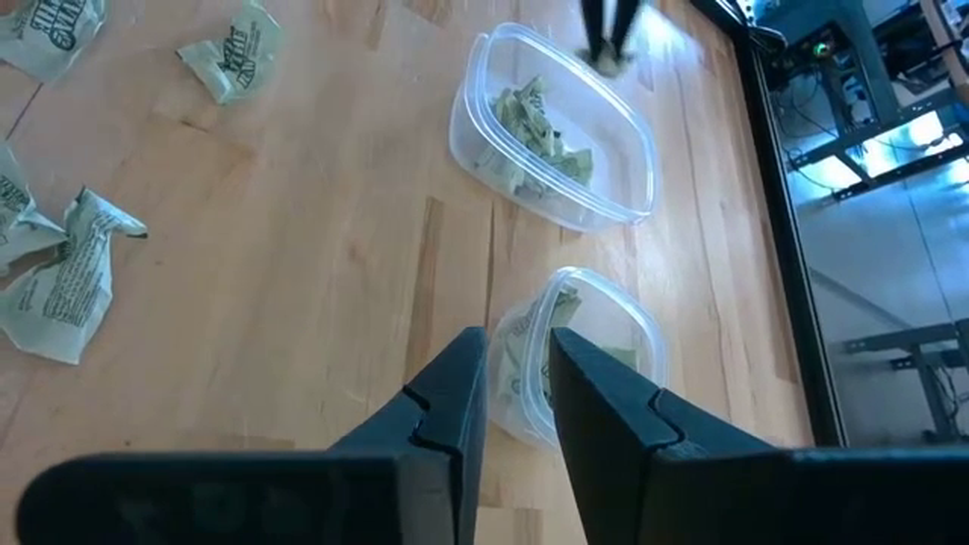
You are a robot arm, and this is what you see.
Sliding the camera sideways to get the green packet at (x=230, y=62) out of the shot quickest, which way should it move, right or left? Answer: right
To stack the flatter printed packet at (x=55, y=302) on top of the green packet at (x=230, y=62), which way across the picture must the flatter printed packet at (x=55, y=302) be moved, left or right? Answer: right
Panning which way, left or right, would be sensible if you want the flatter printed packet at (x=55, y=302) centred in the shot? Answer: left
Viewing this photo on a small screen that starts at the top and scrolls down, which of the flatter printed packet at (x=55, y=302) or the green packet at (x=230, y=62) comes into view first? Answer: the green packet
